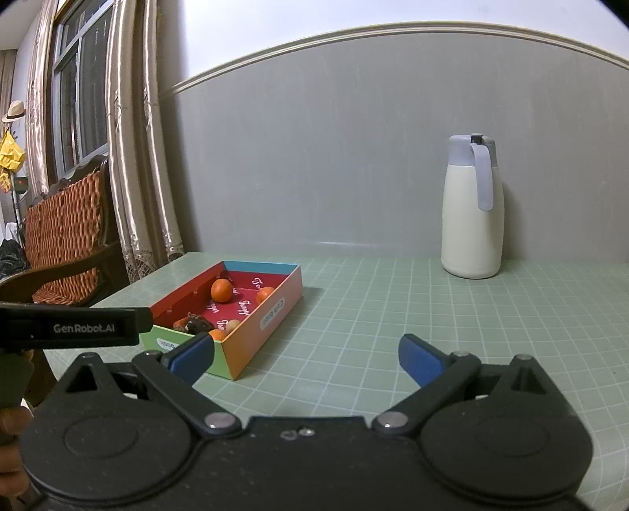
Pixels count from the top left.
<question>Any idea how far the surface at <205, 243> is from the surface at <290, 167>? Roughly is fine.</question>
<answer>Approximately 40cm.</answer>
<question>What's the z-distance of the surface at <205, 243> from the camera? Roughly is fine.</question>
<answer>That's 93cm.</answer>
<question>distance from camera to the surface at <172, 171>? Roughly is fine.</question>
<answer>Looks like 88cm.</answer>
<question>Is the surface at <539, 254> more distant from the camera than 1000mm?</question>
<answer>no</answer>
